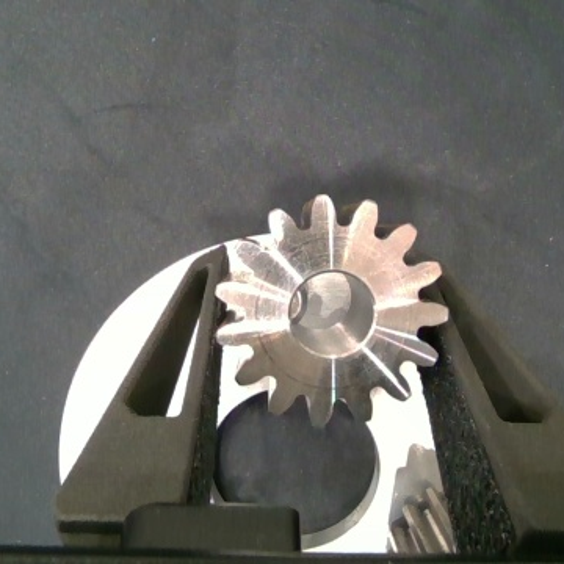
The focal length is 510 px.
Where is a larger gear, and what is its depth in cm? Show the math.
Pixel: (347, 343)
Edge pixels: (231, 310), (447, 310)
Size in the image = 447 − 231 = 216 px
Real size ≈ 4.1 cm
Depth = focal length × real size / size in the image = 510 × 4.1 / 216 = 9.7 cm
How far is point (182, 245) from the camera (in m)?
0.15
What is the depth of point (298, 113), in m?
0.14
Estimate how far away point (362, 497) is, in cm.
15.6
